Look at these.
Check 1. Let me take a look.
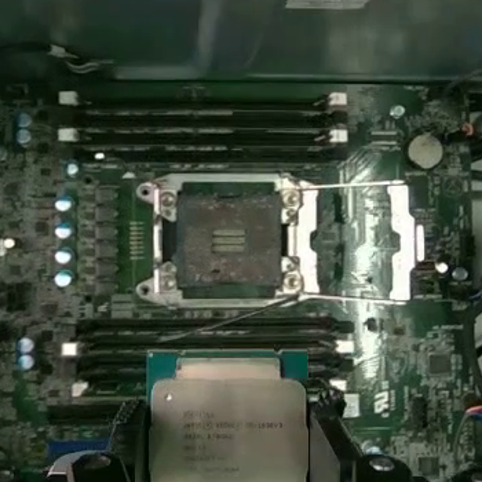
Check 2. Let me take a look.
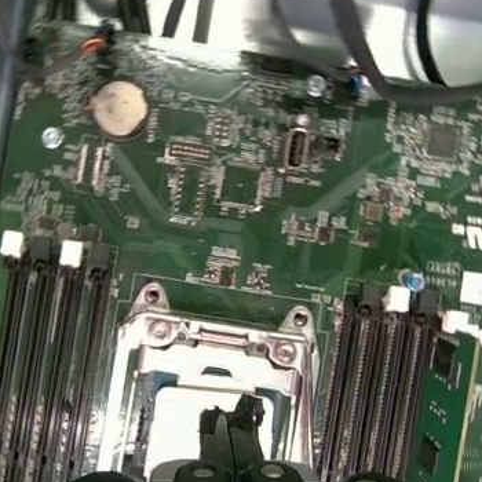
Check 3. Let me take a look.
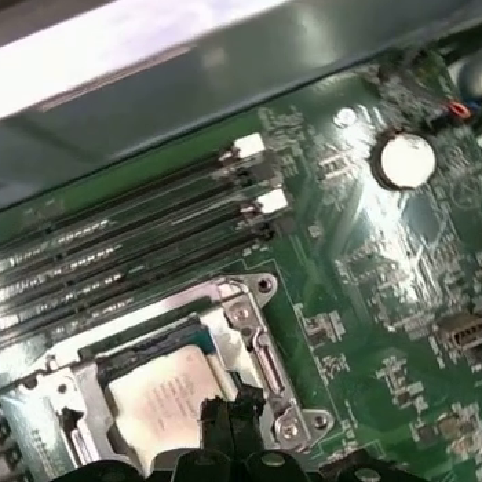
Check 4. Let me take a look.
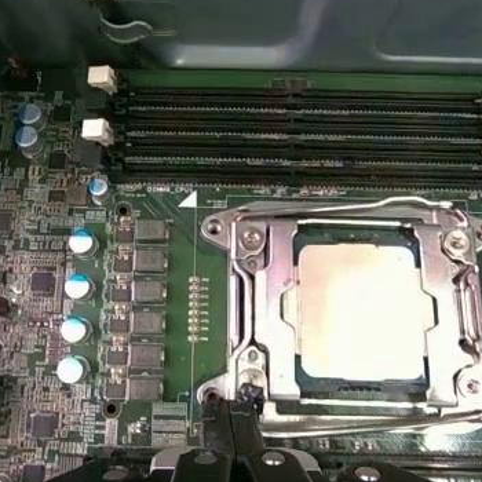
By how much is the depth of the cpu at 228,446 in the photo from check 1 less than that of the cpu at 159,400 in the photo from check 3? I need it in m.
0.050 meters
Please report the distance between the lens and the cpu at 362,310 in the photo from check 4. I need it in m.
0.178 meters
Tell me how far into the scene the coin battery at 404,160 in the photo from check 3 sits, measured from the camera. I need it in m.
0.203 meters
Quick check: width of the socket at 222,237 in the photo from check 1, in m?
0.088 meters
